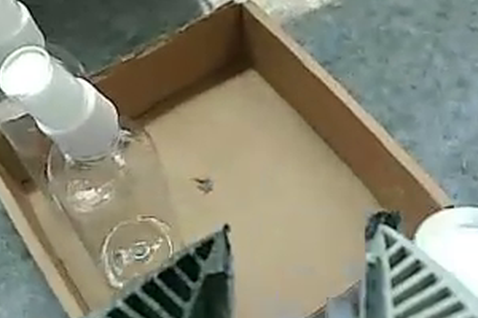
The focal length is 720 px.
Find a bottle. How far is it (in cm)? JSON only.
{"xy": [102, 169], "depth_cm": 25.5}
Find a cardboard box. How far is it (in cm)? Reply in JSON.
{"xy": [270, 151], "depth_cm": 36.1}
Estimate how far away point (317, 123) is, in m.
0.36
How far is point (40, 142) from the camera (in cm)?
28.0
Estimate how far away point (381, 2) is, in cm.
41.4
